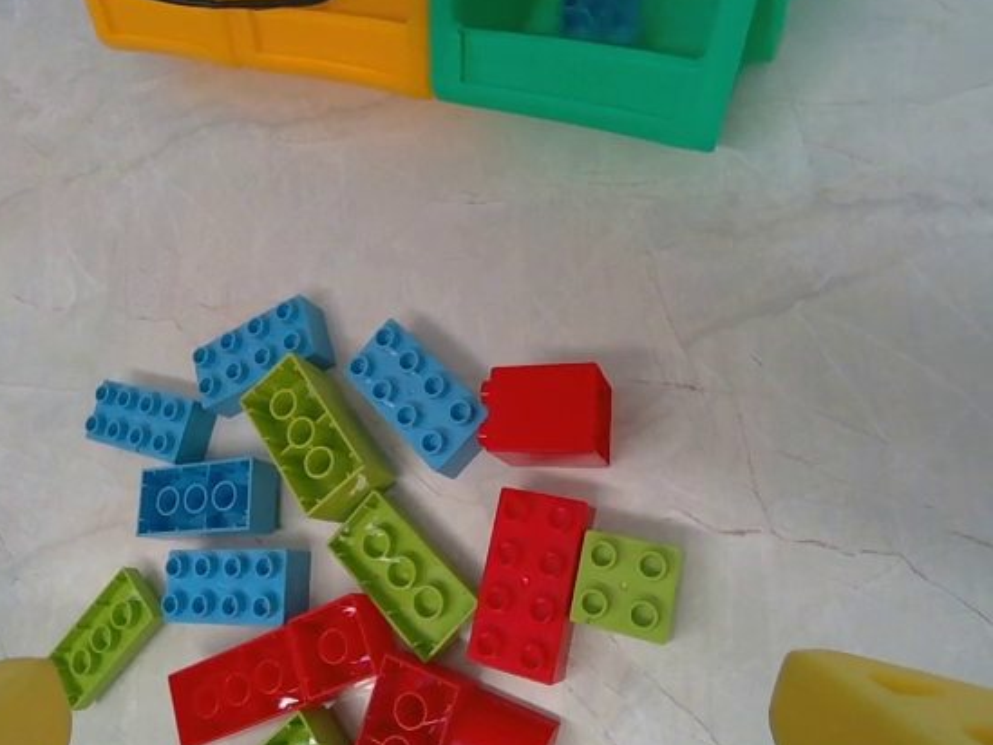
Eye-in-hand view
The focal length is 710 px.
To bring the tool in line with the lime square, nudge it right.
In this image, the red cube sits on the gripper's right.
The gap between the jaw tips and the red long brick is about 16.3 cm.
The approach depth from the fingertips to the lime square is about 12.0 cm.
